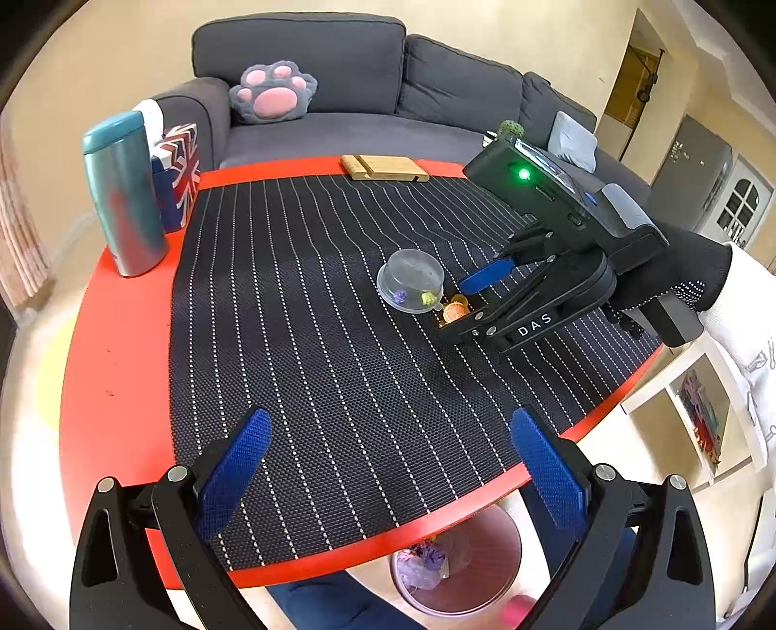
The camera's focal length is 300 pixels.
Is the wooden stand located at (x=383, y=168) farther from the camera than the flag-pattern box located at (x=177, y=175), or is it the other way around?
The wooden stand
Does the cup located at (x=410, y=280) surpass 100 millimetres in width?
Nope
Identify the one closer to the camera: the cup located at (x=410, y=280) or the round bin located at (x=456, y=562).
The cup
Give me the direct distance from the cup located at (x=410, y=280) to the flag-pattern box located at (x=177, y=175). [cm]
28.3 centimetres
